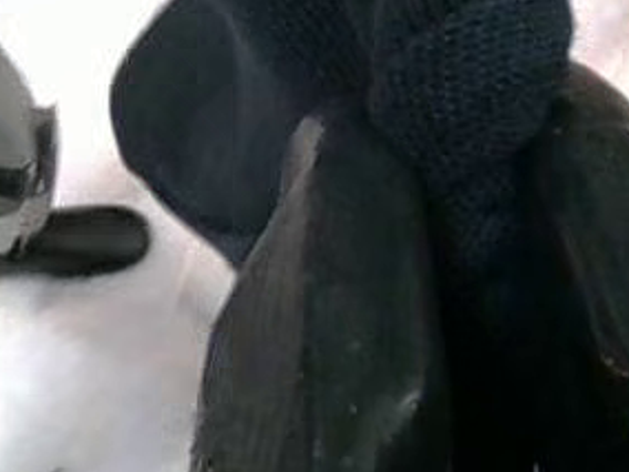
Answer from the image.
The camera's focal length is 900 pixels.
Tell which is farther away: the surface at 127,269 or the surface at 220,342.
surface at 127,269
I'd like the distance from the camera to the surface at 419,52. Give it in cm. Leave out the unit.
6.8
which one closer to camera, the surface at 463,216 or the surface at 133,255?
surface at 463,216
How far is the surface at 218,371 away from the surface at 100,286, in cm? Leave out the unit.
81.2
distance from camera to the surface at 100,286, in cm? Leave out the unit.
85.5
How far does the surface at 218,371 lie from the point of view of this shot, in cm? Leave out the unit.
6.7
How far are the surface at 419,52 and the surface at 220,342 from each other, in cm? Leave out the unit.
2.7
